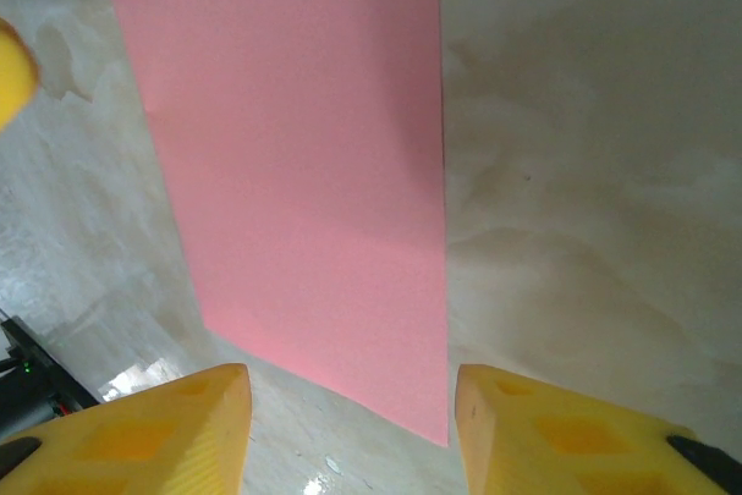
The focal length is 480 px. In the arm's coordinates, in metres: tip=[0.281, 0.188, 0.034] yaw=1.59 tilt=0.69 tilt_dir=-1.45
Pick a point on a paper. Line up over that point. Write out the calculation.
Paper: pixel (281, 33)
Where the gripper would land: (421, 321)
Gap right in the image: about -0.038 m
Gap up in the image: about 0.059 m
Image right, in the arm's axes = (cos(yaw), sin(yaw)) = (cos(1.59), sin(1.59)) = (-0.019, 1.000)
Image up, in the arm's axes = (-sin(yaw), cos(yaw)) = (-1.000, -0.019)
Move = gap right * image right + gap up * image up = -0.038 * (-0.019, 1.000) + 0.059 * (-1.000, -0.019) = (-0.058, -0.039) m
New position = tip + move = (0.281, 0.188) + (-0.058, -0.039) = (0.223, 0.149) m
Distance to move = sqrt((-0.058)^2 + (-0.039)^2) = 0.070 m
Lined up already (within 0.02 m)? 0.070 >= 0.02, so no
